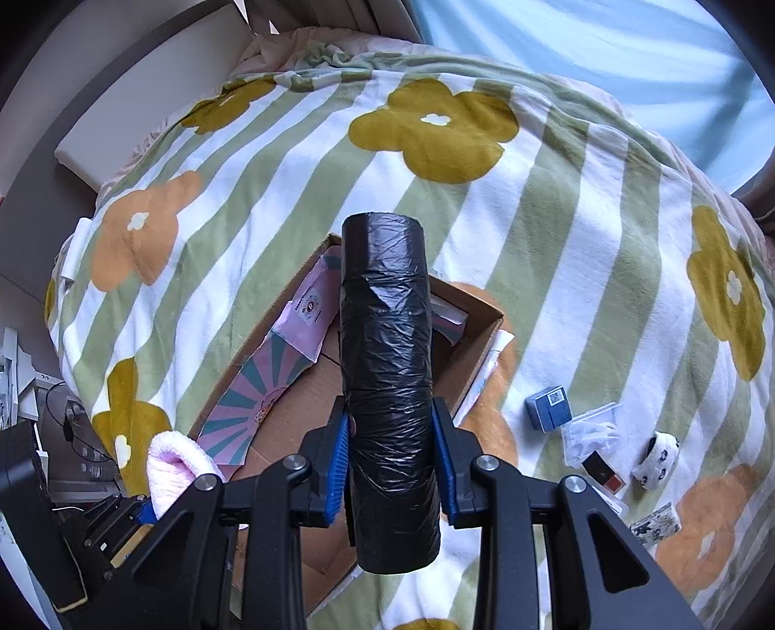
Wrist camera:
**If an object sitting exactly at the photo's centre swapped places with the small blue box at <547, 407>, which way would that object move, right or left?**
right

**If the image were mistakenly rotated a full 360 degrees, which side of centre would the small blue box at <547, 407> land on, left or right?**
right

